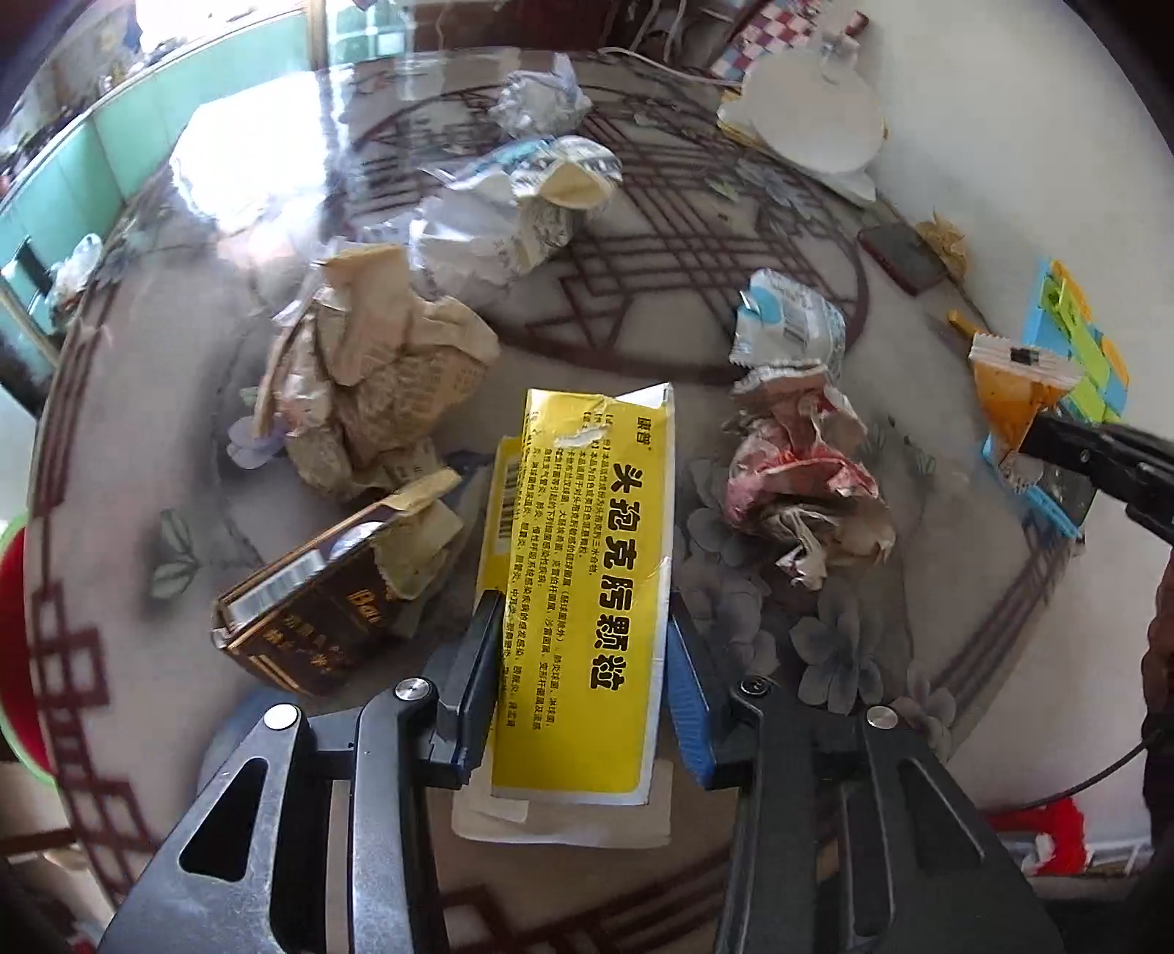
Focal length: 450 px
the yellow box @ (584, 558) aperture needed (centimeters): 3.9
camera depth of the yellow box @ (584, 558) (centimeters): 10.6
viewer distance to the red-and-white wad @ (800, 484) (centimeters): 14.2
